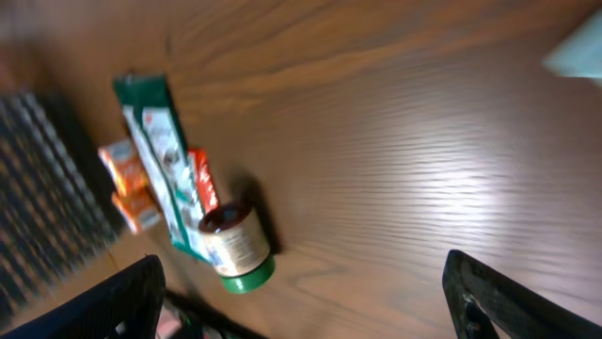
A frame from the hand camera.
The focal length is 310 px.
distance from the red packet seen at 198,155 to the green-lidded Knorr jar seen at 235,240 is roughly 12.1 cm
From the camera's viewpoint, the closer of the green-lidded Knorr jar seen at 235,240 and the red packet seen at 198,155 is the green-lidded Knorr jar.
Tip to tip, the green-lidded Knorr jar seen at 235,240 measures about 10.0 cm.
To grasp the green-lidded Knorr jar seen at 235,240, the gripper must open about 6.5 cm.
